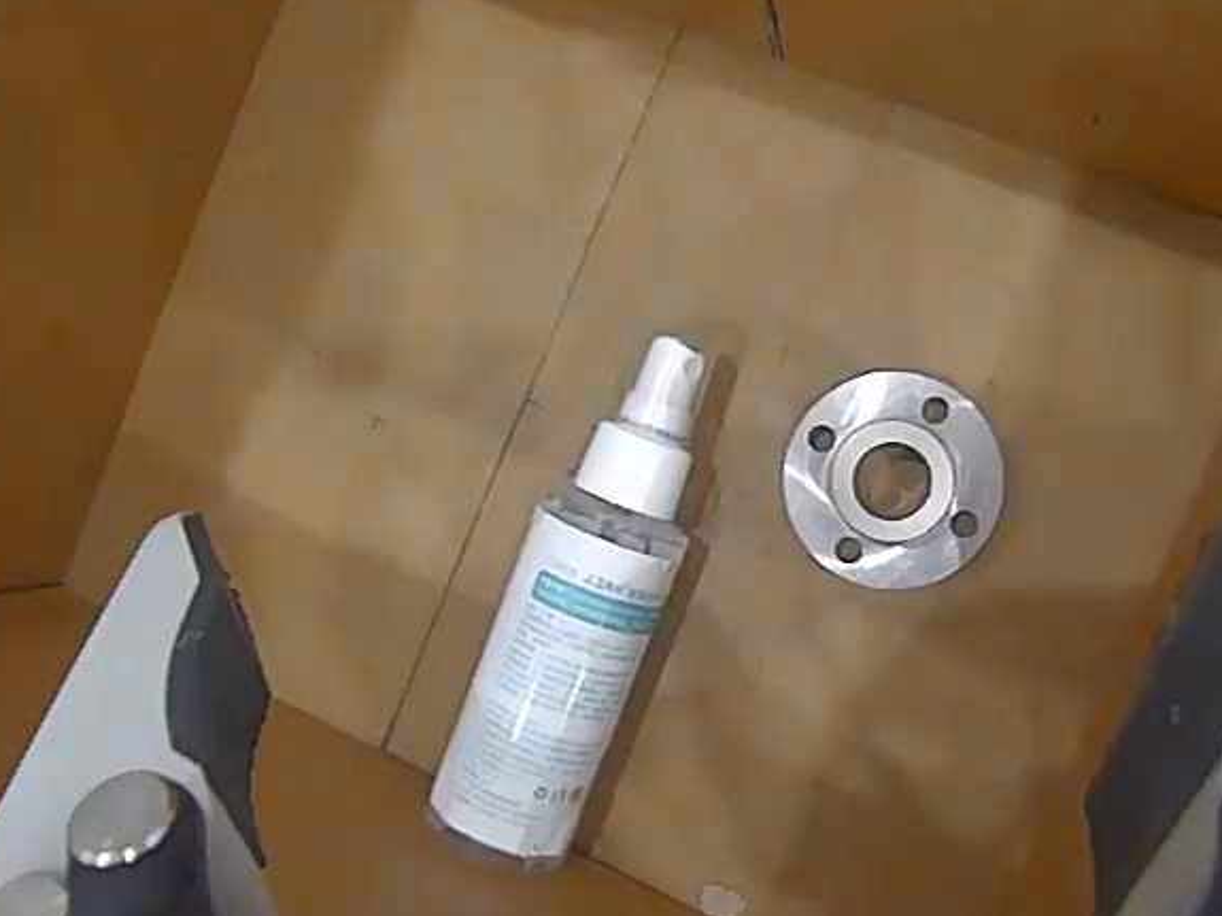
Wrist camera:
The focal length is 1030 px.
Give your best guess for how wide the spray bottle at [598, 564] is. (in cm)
3.7 centimetres.

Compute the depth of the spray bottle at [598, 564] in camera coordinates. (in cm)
24.3 centimetres.

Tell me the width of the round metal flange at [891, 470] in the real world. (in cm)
5.5 centimetres.

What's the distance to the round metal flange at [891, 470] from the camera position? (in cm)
25.7 centimetres.

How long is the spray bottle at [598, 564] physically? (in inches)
5.3 inches.

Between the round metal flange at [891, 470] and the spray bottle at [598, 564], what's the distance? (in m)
0.077 metres.

